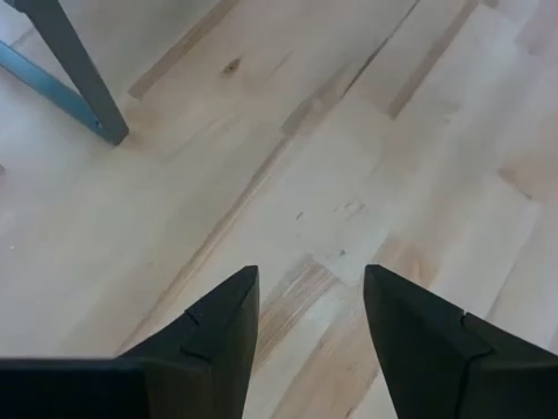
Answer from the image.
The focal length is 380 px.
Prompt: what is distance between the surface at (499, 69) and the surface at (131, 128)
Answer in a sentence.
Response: That's roughly 0.304 meters.

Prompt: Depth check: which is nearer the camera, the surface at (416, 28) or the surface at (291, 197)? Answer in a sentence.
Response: The surface at (291, 197) is nearer the lens.

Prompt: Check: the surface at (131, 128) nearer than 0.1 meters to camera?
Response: nope

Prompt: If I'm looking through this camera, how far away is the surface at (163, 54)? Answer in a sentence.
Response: I'd say 0.293 meters.

